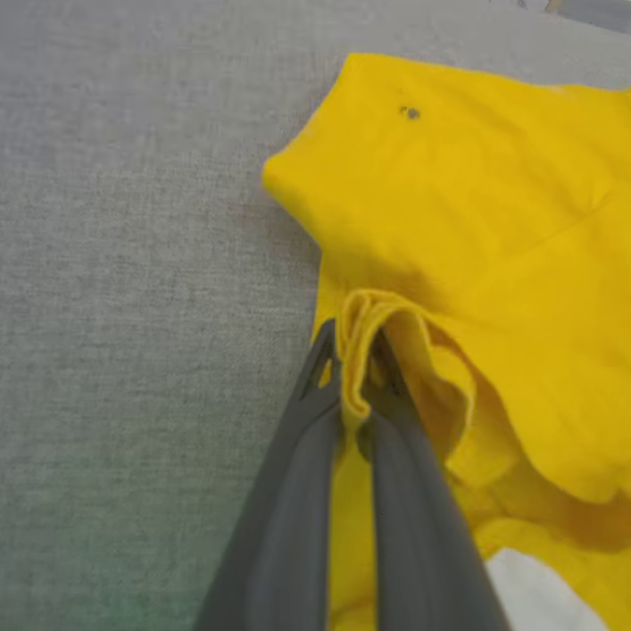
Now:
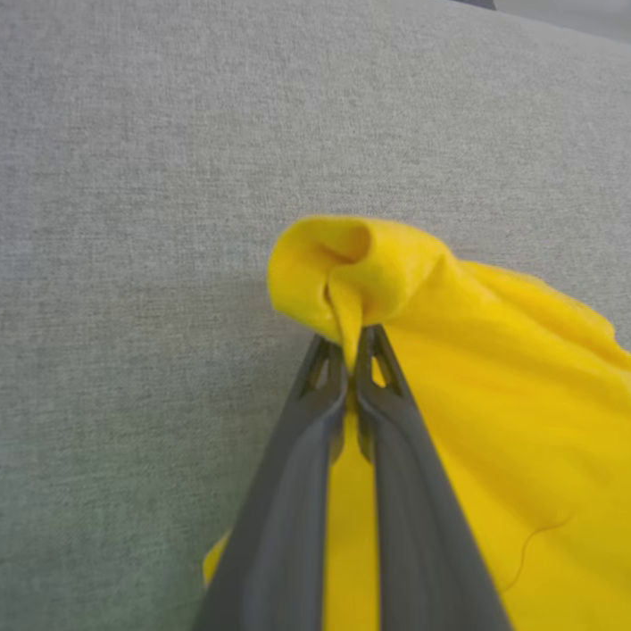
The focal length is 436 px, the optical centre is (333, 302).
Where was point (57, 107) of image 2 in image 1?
[264, 42]
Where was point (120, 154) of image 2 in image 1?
[312, 78]
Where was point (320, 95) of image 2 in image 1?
[472, 57]
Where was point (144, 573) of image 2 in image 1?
hidden
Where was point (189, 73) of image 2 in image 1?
[364, 31]
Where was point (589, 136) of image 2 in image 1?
out of view
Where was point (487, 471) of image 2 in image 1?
out of view
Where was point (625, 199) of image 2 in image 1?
out of view
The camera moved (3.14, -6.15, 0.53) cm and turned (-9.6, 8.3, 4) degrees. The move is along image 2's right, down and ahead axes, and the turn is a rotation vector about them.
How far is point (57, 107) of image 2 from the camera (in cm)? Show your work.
In image 1: (264, 42)
Lens distortion: small
Without the rotation = (264, 42) rotated by (9.6, -8.3, -4) degrees = (159, -74)
Disparity in y = -74 - 107 = -181 px
Pixels from centre = -74 - 302 = -376 px
Depth = (focal length * move down - pixels from centre * move ahead) / disparity = (436 * (-6.15) - (-376) * 0.53) / (-181) = (-2681.4 - (-199.28)) / (-181) = -2482.12 / (-181) = 13.7 cm
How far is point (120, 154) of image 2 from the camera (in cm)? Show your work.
In image 1: (312, 78)
Lens distortion: small
Without the rotation = (312, 78) rotated by (9.6, -8.3, -4) degrees = (221, -26)
Disparity in y = -26 - 154 = -180 px
Pixels from centre = -26 - 302 = -328 px
Depth = (focal length * move down - pixels from centre * move ahead) / disparity = (436 * (-6.15) - (-328) * 0.53) / (-180) = (-2681.4 - (-173.84)) / (-180) = -2507.56 / (-180) = 13.9 cm
